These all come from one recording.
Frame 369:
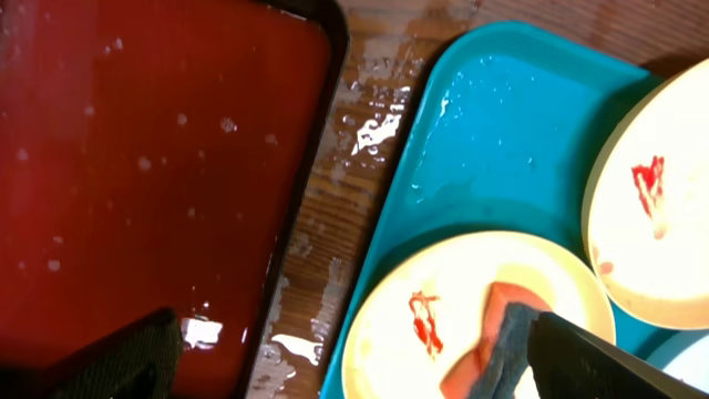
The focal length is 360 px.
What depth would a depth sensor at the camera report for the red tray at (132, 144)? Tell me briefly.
The z-distance from the camera to the red tray at (132, 144) is 20.8 centimeters.
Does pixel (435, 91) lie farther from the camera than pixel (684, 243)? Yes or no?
no
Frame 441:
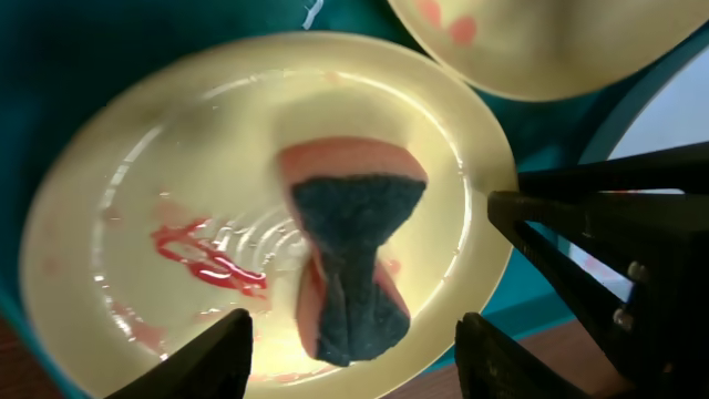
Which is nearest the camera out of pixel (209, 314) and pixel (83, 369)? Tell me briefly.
Of pixel (209, 314) and pixel (83, 369), the lower depth value goes to pixel (83, 369).
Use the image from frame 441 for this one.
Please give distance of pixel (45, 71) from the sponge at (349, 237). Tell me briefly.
The distance from pixel (45, 71) to the sponge at (349, 237) is 10.3 centimeters.
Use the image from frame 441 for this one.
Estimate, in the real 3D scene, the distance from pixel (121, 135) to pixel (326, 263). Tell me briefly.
The 3D distance between pixel (121, 135) and pixel (326, 263) comes to 7.9 centimeters.
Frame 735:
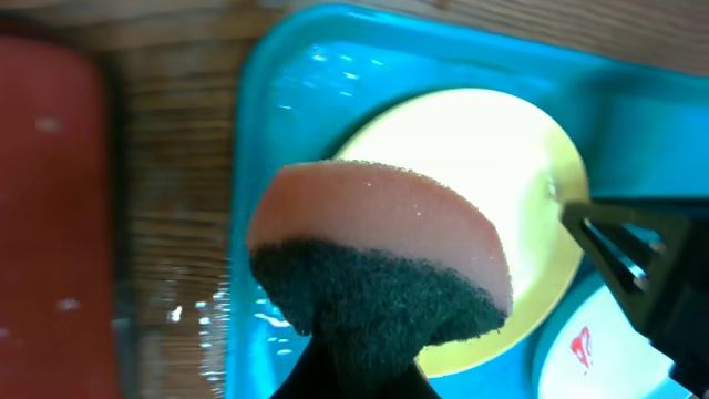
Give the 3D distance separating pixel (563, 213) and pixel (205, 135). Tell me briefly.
From pixel (563, 213) to pixel (205, 135) it is 21.8 centimeters.
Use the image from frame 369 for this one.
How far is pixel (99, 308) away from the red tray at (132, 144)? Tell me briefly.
The distance separating pixel (99, 308) and the red tray at (132, 144) is roughly 10.7 centimeters.
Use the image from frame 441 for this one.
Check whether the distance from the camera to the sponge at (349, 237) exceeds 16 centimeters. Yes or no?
no
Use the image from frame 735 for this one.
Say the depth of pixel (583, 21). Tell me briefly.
The estimated depth of pixel (583, 21) from the camera is 21.4 centimeters.
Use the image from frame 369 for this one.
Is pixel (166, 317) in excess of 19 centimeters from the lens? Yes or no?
no
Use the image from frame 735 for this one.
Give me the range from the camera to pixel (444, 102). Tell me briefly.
Pixel (444, 102) is at a depth of 19.8 centimeters.
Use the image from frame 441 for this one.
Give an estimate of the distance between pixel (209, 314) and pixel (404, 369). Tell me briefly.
Measured in 3D, the distance from pixel (209, 314) to pixel (404, 369) is 10.8 centimeters.
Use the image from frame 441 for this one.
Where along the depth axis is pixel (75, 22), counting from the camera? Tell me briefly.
The camera sees pixel (75, 22) at a depth of 10.1 centimeters.
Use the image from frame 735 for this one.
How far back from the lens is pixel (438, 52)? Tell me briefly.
Pixel (438, 52) lies at roughly 19.5 centimeters from the camera.
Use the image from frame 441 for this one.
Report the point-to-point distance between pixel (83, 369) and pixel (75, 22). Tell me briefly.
The actual distance between pixel (83, 369) and pixel (75, 22) is close to 11.7 centimeters.
